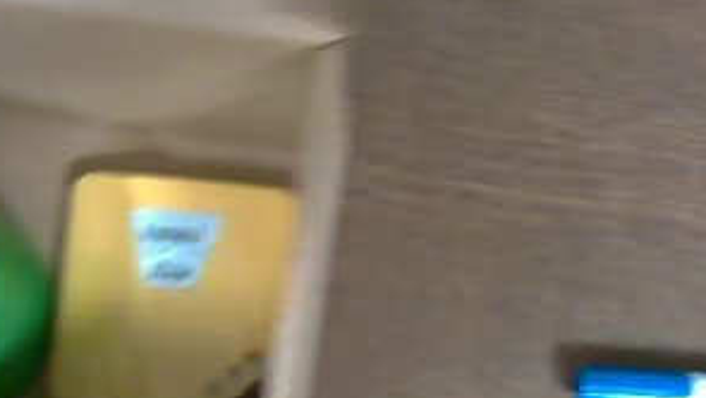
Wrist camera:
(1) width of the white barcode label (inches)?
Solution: 1.0
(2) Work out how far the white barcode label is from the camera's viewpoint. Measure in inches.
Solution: 10.5
